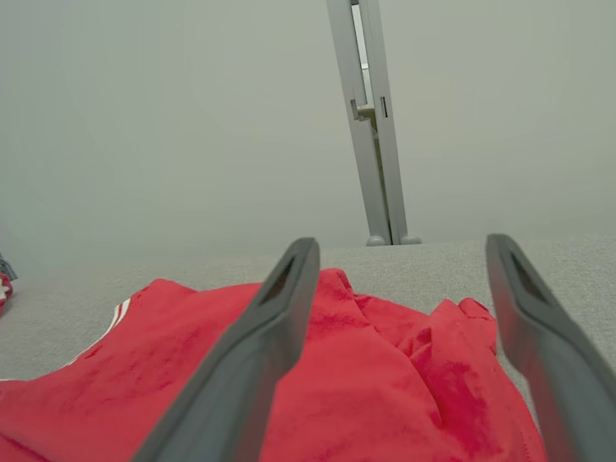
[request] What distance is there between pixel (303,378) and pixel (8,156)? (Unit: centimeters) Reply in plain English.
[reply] A straight line from pixel (303,378) to pixel (8,156) would be 102.6 cm long.
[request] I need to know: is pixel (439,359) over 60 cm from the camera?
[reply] no
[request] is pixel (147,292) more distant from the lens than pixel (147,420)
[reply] yes
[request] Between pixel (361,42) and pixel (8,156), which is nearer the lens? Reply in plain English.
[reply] Between pixel (8,156) and pixel (361,42), the one that comes first in depth is pixel (361,42).
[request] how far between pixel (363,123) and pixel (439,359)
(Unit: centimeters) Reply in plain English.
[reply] The segment joining pixel (363,123) and pixel (439,359) has a length of 55.0 cm.
